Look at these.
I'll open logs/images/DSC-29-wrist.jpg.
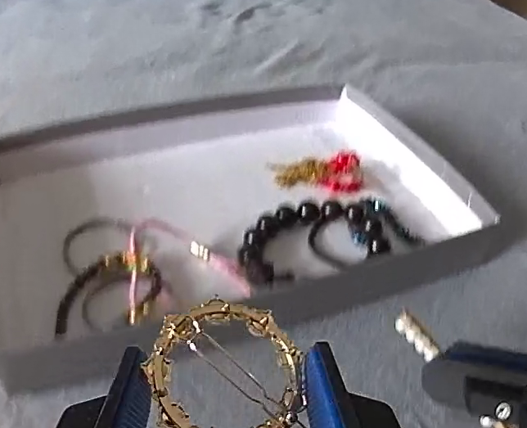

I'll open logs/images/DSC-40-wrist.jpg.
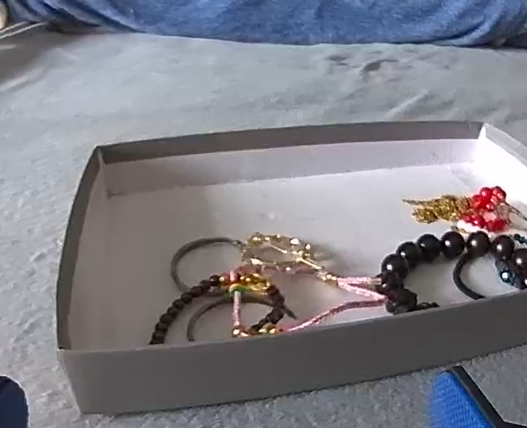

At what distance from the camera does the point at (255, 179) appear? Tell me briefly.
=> 34.2 centimetres, roughly.
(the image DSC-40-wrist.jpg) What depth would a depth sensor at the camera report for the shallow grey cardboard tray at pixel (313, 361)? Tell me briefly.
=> Around 17.5 centimetres.
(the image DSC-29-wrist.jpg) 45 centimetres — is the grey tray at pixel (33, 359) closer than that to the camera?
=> Yes.
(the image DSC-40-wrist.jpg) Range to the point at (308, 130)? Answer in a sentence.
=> I'd estimate 33.8 centimetres.
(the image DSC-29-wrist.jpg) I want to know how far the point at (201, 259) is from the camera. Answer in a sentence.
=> Its depth is about 28.7 centimetres.
